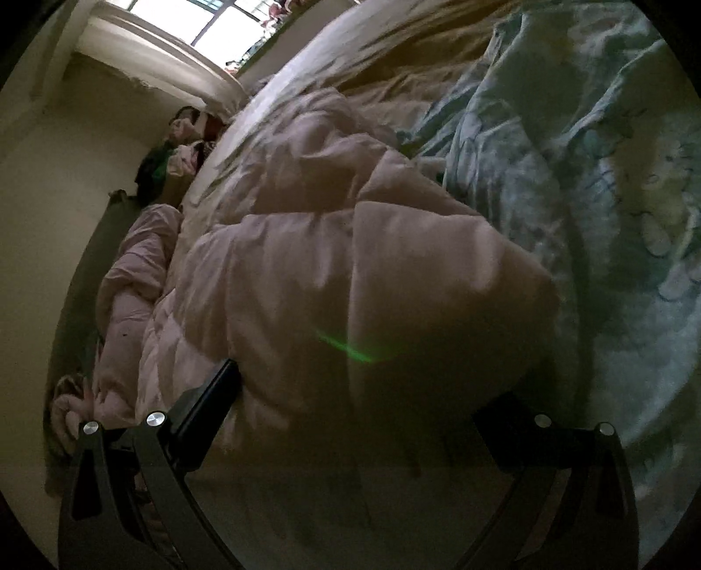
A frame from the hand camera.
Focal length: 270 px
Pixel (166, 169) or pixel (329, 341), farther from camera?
Pixel (166, 169)

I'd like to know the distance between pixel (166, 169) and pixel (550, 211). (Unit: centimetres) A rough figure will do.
207 centimetres

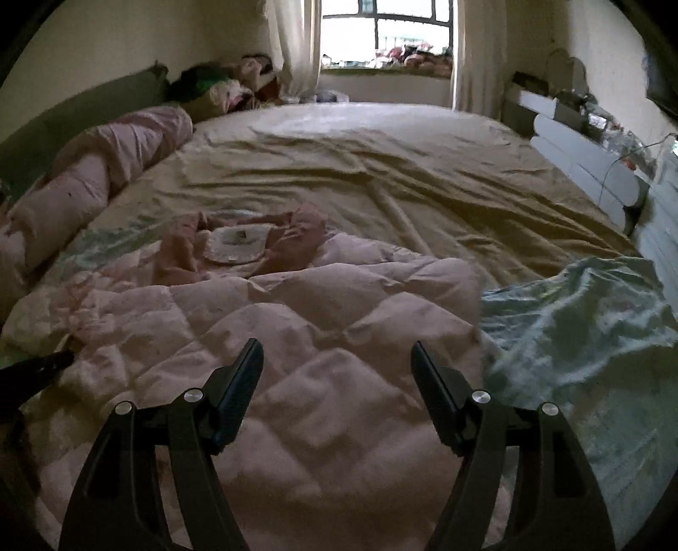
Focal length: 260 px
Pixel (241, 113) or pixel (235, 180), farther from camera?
Pixel (241, 113)

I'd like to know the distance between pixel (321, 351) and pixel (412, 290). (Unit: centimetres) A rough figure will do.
9 centimetres

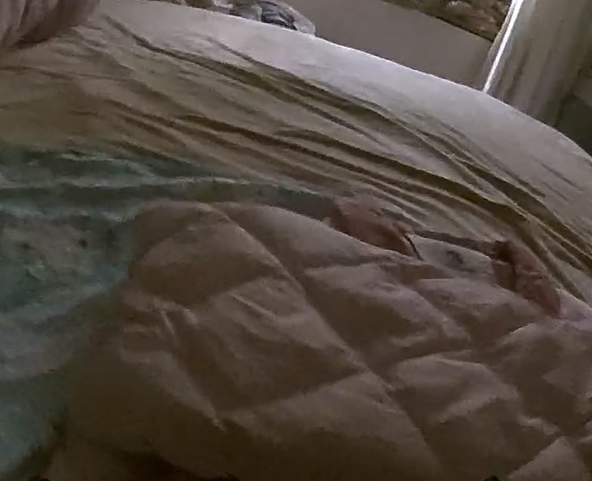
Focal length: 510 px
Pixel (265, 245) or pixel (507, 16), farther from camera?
Pixel (507, 16)

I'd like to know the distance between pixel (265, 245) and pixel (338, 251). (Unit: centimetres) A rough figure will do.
5 centimetres

